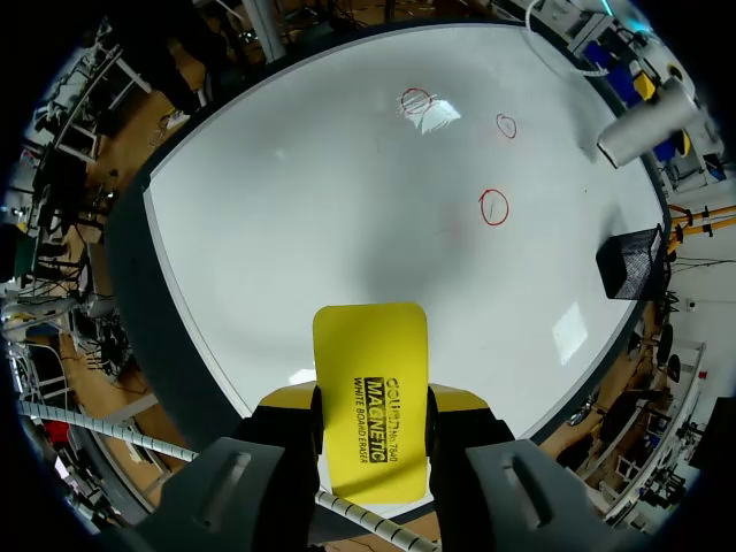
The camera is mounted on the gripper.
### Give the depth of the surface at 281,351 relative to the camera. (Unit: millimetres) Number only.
215

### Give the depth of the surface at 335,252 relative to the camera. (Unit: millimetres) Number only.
218

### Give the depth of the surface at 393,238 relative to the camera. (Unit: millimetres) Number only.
219

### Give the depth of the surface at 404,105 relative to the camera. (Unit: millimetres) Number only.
222

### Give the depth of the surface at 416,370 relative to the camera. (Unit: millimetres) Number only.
89

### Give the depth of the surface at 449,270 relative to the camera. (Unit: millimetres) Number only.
219

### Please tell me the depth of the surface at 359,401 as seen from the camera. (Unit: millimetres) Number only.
87

